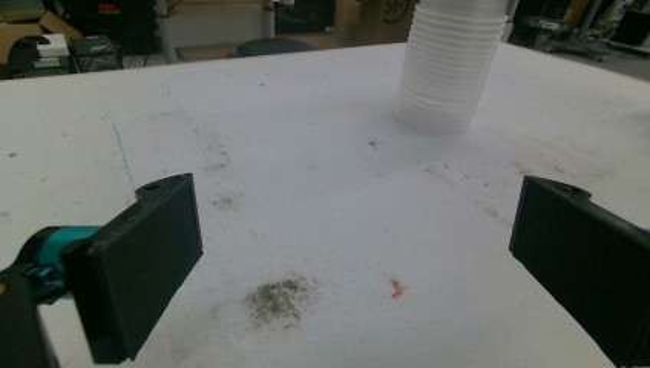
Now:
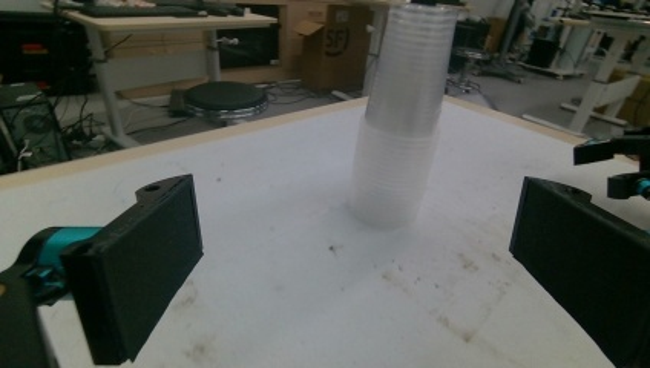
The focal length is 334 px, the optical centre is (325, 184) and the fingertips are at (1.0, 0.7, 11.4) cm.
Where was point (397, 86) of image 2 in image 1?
out of view
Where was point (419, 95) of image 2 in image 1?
out of view
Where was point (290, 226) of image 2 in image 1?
[330, 122]
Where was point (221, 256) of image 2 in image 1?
[258, 139]
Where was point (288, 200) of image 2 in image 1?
[330, 104]
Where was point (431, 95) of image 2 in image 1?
out of view
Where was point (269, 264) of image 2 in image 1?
[305, 148]
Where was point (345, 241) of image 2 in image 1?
[387, 140]
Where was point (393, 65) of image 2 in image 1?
out of view
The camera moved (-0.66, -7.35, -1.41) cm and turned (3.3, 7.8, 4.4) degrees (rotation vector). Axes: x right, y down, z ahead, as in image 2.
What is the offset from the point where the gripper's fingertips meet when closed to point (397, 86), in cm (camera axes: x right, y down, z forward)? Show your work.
In image 1: out of view, so can't triangulate
Depth: about 25.4 cm
Right of the camera = (x - centre x) * depth / focal length = (397 - 325) * 25.4 / 334 = 5.5 cm
Down from the camera = (y - centre y) * depth / focal length = (86 - 184) * 25.4 / 334 = -7.5 cm
Offset = (right, down, depth) - fingertips = (5.5, -7.5, 25.4) - (1.0, 0.7, 11.4) = (4.5, -8.2, 14.0) cm
Would closing now pinch that exact spot? no
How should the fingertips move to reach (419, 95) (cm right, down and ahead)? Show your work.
In image 1: out of view, so can't triangulate
Depth: about 25.6 cm
Right of the camera = (x - centre x) * depth / focal length = (419 - 325) * 25.6 / 334 = 7.2 cm
Down from the camera = (y - centre y) * depth / focal length = (95 - 184) * 25.6 / 334 = -6.8 cm
Offset = (right, down, depth) - fingertips = (7.2, -6.8, 25.6) - (1.0, 0.7, 11.4) = (6.2, -7.5, 14.2) cm
Would closing now pinch that exact spot? no
